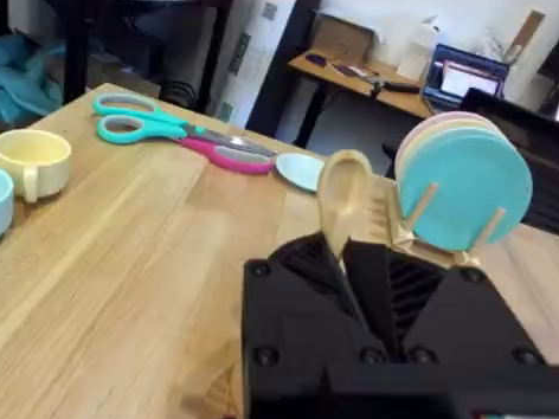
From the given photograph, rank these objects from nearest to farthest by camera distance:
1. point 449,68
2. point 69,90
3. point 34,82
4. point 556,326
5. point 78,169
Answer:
point 78,169 → point 556,326 → point 69,90 → point 34,82 → point 449,68

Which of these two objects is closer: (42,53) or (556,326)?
(556,326)

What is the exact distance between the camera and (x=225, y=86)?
2.014 m

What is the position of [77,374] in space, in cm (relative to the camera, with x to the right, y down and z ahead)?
(-11.1, 9.1, 22.6)

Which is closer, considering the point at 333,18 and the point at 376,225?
the point at 376,225

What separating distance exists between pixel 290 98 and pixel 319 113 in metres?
0.160

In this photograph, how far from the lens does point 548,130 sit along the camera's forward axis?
0.945 metres

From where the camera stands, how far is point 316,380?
0.116 meters

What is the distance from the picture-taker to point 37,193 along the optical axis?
310mm

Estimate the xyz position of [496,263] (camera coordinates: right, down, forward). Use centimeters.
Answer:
(22.9, 5.7, 48.2)

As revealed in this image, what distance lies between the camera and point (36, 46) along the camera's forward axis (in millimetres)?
1855

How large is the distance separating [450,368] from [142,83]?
5.676 ft

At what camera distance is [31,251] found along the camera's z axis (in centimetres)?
28.5

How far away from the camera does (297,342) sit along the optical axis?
127 mm

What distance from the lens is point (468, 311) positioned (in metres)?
0.152

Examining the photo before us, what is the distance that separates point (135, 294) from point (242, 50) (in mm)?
1817

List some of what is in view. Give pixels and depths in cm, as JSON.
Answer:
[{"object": "wooden spoon", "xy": [342, 193], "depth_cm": 19.7}]

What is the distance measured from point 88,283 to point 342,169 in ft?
0.620
